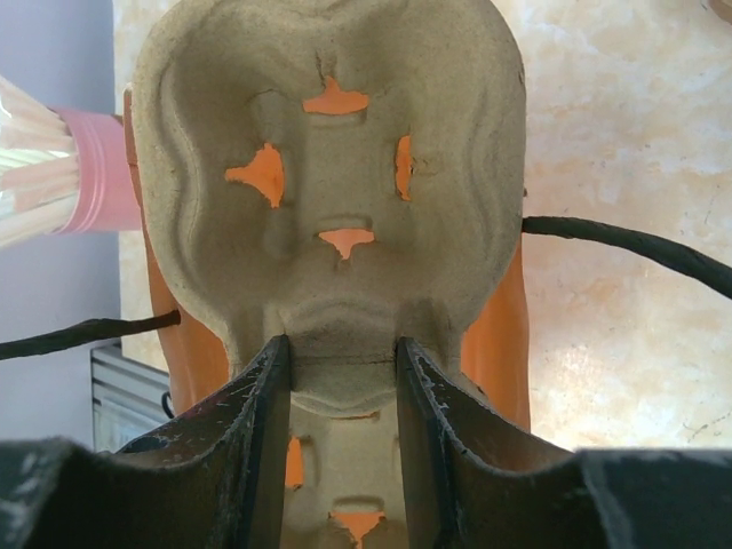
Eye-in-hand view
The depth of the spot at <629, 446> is 14 inches.
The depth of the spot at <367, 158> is 7 inches.
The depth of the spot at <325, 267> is 6 inches.
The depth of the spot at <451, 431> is 3 inches.
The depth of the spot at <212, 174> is 6 inches.
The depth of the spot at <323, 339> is 6 inches.
